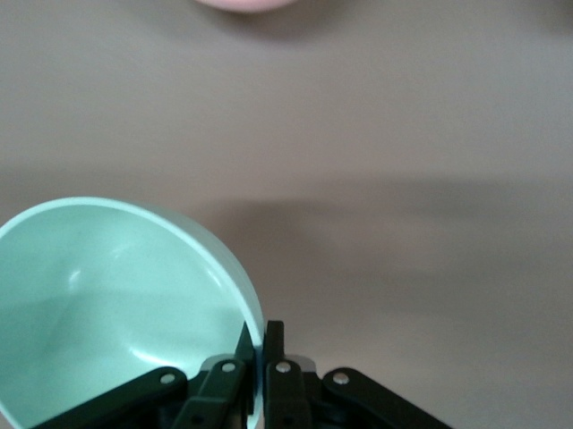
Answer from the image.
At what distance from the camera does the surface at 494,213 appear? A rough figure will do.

26cm

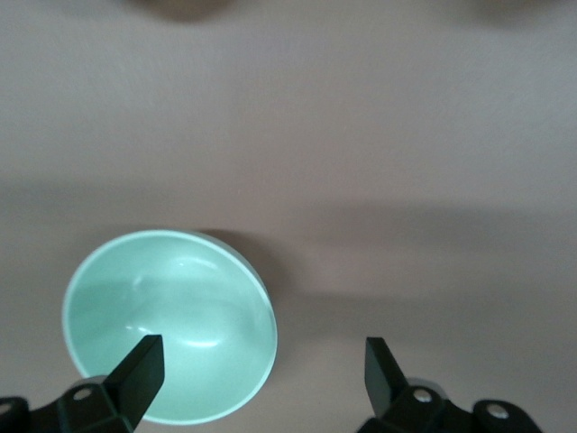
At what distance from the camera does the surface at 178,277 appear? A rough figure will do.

26cm

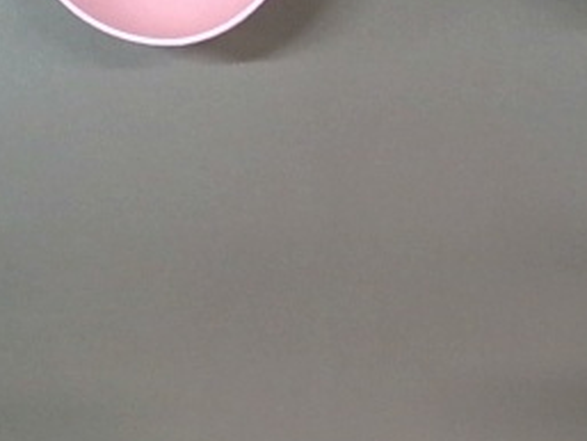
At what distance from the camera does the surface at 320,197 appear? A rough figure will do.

48cm

